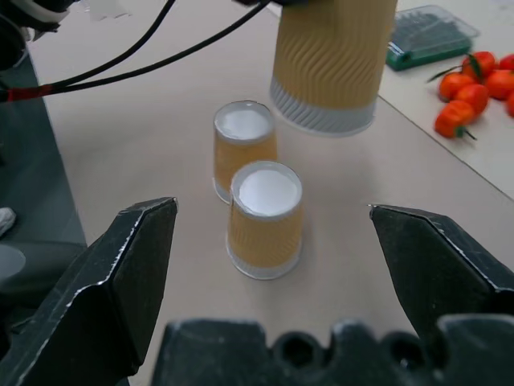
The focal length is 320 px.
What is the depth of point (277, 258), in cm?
23.5
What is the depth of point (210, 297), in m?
0.251
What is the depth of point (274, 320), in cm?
24.1
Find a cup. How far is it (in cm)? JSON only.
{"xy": [267, 211], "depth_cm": 20.1}
